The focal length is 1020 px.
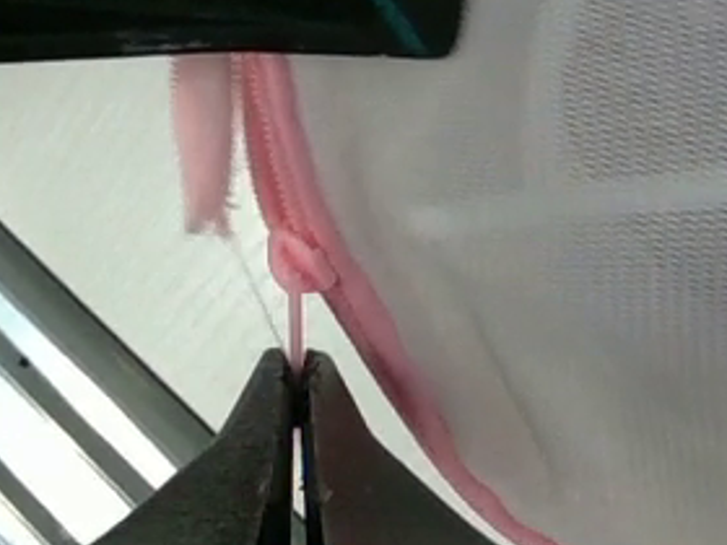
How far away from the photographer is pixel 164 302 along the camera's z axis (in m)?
0.253

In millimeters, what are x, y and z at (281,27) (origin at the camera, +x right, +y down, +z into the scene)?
(-10, -31, 127)

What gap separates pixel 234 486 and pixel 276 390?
3.4 centimetres

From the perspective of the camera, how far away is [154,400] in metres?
0.259

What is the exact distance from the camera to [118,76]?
248 mm

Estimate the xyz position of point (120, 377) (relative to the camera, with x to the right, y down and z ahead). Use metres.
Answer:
(-0.063, 0.027, 0.262)

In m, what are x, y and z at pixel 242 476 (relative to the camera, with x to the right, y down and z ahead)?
(-0.012, 0.020, 0.099)

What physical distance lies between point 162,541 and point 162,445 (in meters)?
0.182

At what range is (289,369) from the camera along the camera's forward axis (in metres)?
0.140

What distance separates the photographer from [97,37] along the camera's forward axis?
120 millimetres

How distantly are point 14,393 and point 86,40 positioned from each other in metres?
0.177

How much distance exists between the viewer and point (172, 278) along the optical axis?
251 millimetres

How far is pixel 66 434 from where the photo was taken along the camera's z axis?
0.885 feet

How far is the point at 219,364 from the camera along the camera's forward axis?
0.821ft

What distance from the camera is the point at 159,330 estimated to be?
0.255 metres
